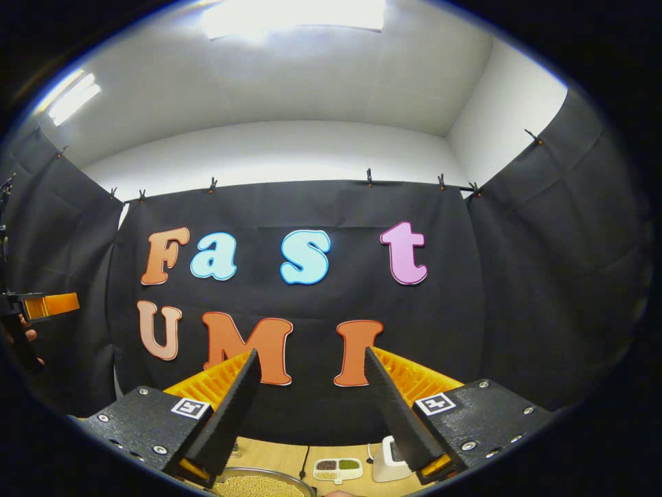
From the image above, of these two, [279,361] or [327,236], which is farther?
[327,236]

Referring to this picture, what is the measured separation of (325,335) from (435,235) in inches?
24.83

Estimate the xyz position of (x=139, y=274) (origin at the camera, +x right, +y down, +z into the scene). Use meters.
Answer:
(-0.878, 0.131, 0.728)

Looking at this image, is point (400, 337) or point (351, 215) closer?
point (400, 337)

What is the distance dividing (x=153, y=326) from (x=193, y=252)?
413 millimetres

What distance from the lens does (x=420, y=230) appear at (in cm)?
87.8

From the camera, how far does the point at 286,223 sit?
0.888 metres

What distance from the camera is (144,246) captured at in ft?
2.578

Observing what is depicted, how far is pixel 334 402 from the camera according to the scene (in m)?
0.599

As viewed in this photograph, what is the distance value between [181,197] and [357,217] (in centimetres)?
88.3

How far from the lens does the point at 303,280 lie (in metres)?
0.782

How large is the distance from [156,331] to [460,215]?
1.452 meters

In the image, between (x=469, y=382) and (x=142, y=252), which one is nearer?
(x=469, y=382)

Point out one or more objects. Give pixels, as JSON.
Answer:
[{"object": "dark cable", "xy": [302, 471]}, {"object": "white compartment tray", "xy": [338, 469]}, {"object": "pot", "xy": [261, 484]}]

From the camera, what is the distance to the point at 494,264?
30.90 inches

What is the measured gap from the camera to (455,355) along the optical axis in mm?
655

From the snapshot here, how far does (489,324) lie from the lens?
2.238 ft

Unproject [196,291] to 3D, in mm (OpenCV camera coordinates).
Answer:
(-521, 191, 732)
